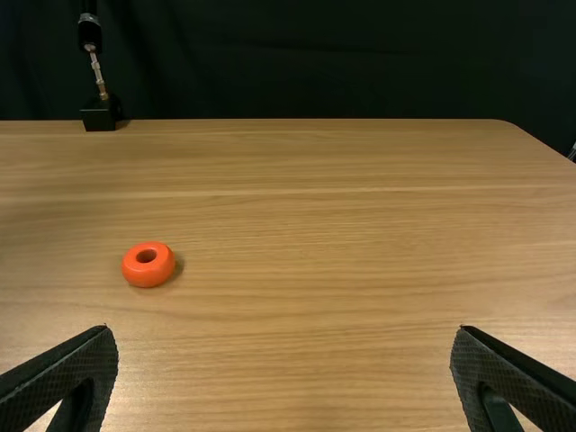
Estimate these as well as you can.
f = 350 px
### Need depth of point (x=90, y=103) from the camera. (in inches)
Depth: 21.7 inches.

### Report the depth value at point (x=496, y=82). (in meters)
Around 0.674 meters.

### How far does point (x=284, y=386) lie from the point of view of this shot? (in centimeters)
Point (x=284, y=386) sits about 23.0 centimeters away.

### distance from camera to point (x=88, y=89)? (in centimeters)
The depth is 65.7 centimeters.

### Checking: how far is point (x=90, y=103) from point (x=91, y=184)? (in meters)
Just about 0.204 meters.

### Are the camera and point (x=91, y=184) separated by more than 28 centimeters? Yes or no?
yes

